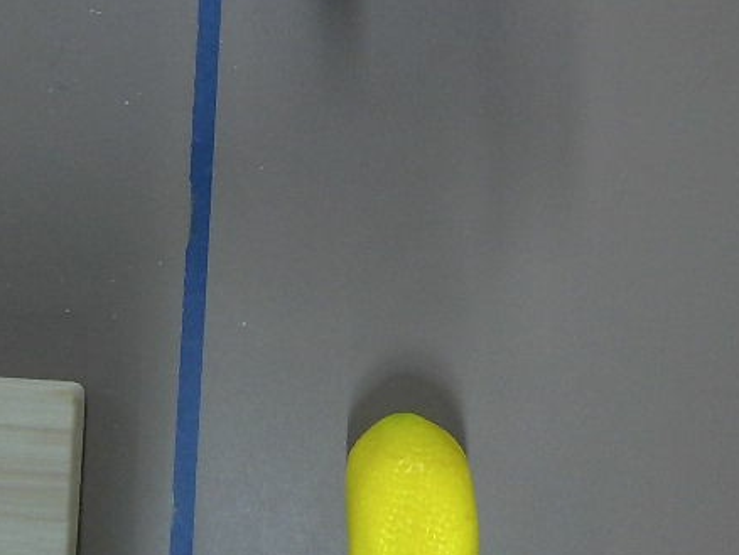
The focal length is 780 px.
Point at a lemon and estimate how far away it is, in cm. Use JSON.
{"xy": [412, 515], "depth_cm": 30.4}
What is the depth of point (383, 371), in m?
0.346
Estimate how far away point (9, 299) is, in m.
0.345
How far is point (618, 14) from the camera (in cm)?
34.8
